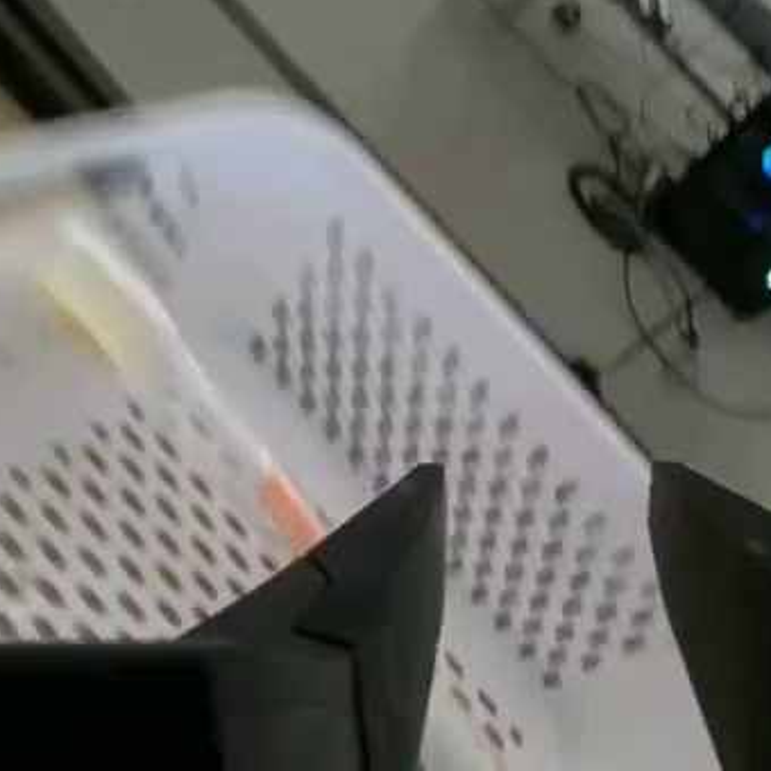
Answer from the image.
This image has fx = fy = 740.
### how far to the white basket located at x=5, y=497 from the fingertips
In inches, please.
5.5 inches

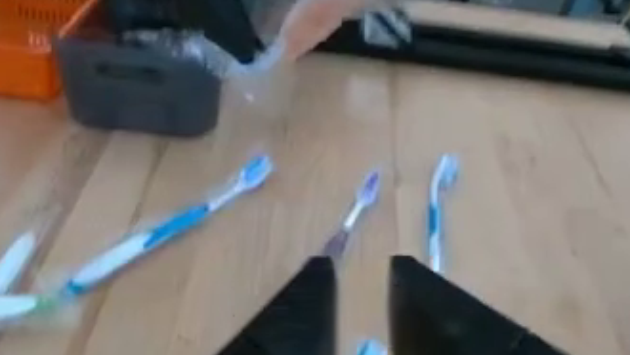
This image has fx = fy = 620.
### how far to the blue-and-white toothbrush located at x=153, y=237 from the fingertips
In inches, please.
12.8 inches

